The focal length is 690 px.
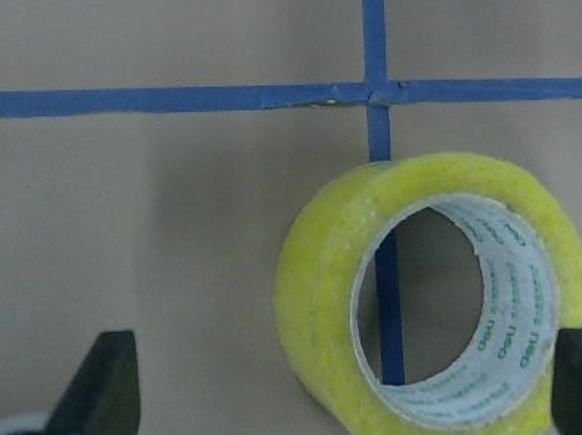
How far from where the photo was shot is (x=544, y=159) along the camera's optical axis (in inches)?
12.05

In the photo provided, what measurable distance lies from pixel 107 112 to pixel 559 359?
18.3cm

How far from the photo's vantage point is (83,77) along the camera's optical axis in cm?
25.6

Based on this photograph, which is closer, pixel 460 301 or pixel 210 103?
pixel 210 103

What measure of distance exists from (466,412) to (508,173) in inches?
3.47

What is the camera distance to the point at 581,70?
12.21 inches

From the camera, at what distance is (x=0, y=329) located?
252 millimetres

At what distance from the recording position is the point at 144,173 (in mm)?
263

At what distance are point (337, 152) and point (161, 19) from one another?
87 mm

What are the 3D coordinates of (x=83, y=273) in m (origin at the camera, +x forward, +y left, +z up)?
(0.258, 0.077, -0.021)

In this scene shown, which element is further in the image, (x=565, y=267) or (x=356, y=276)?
(x=565, y=267)

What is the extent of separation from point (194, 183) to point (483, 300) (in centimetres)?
13.4

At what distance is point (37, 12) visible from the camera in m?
0.252

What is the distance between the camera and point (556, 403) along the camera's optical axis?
14.6 centimetres

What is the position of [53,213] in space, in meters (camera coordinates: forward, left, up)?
(0.255, 0.087, 0.002)

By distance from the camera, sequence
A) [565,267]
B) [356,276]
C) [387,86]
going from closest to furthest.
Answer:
1. [356,276]
2. [565,267]
3. [387,86]

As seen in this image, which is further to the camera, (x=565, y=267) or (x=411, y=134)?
(x=411, y=134)

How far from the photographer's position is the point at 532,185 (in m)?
0.250

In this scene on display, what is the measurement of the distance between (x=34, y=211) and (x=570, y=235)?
0.197m

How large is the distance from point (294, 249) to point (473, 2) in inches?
5.40

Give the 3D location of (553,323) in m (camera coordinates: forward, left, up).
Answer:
(0.255, -0.096, -0.039)

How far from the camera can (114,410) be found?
0.130 meters

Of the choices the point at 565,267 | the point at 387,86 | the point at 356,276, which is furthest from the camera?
the point at 387,86
